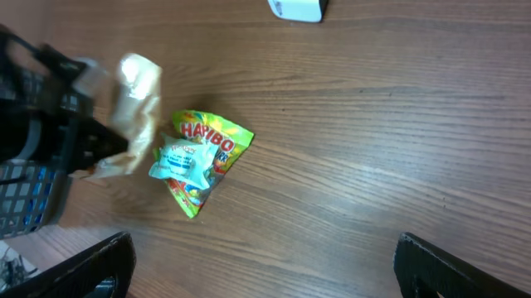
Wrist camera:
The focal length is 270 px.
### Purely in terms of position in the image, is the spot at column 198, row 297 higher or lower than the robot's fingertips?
lower

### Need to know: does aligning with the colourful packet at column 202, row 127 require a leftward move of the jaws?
yes

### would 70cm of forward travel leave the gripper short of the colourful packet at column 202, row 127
no

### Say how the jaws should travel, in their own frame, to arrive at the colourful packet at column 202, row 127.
left 10.4cm; down 8.5cm; forward 34.9cm

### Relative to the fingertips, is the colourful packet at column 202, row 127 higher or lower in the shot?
higher

